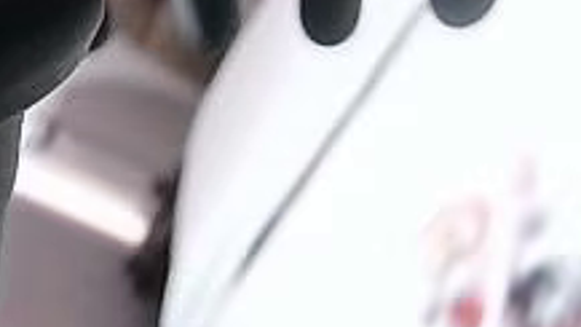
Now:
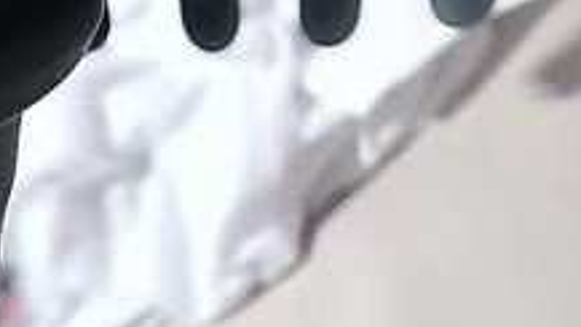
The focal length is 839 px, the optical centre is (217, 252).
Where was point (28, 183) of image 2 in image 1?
[580, 234]
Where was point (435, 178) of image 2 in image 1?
out of view
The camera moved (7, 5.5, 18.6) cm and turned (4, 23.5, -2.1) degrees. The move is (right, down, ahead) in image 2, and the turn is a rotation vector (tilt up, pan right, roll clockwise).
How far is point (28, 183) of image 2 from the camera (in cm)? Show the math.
In image 1: (580, 234)
Lens distortion: small
Without the rotation = (580, 234) rotated by (-4, -23.5, 2.1) degrees = (215, 299)
Parallax in x = 215 - 28 = 187 px
Pixels from centre = 215 - 217 = -2 px
Depth = (focal length × move right - pixels from centre × move ahead) / parallax = (839 × 7 - (-2) × 18.6) / 187 = (5873 - (-37.2)) / 187 = 5910.2 / 187 = 31.6 cm
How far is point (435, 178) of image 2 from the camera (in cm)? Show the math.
In image 1: out of view, so can't triangulate
Depth ≈ 22.9 cm
